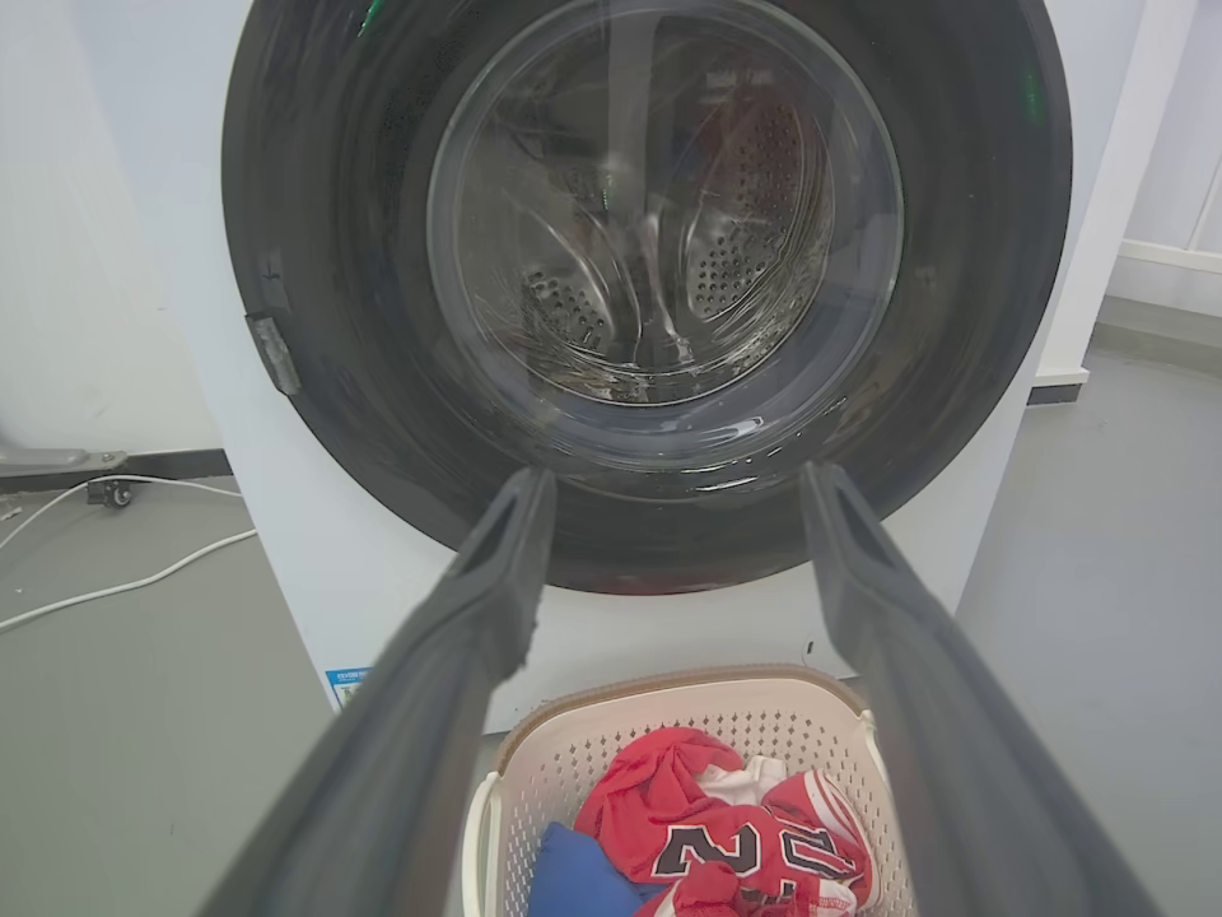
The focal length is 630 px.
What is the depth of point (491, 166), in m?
0.38
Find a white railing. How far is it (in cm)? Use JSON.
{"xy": [1204, 263], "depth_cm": 163.0}
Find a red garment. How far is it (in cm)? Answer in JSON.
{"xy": [787, 842], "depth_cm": 46.1}
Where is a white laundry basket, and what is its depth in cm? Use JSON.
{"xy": [780, 711], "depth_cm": 54.8}
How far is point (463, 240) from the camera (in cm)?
39.7
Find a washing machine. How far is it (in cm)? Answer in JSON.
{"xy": [628, 243], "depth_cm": 43.5}
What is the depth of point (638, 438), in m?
0.49
